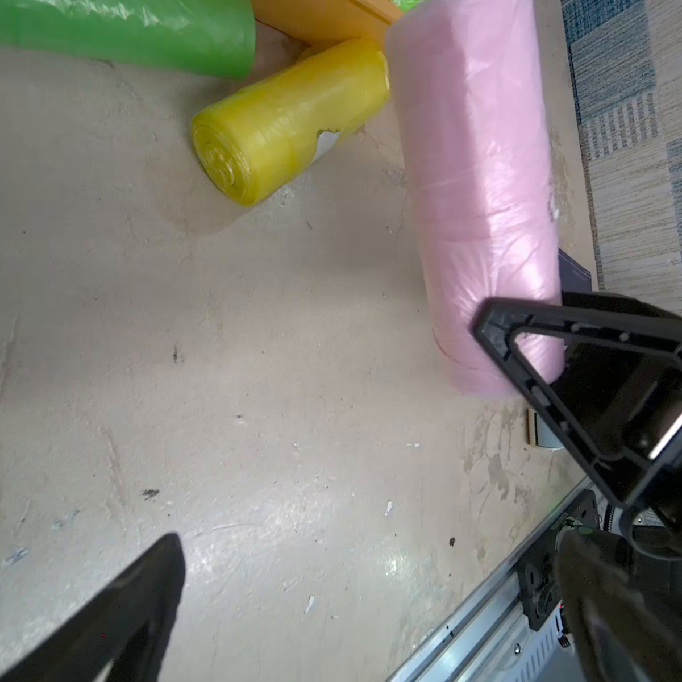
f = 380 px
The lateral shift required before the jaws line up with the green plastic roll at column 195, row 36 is 8.5 centimetres left.
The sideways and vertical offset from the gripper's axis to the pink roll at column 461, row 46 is 3.0 centimetres right and 11.0 centimetres up.
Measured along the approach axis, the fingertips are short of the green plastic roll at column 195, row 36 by 16.2 centimetres.
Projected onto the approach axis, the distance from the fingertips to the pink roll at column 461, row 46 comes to 9.4 centimetres.
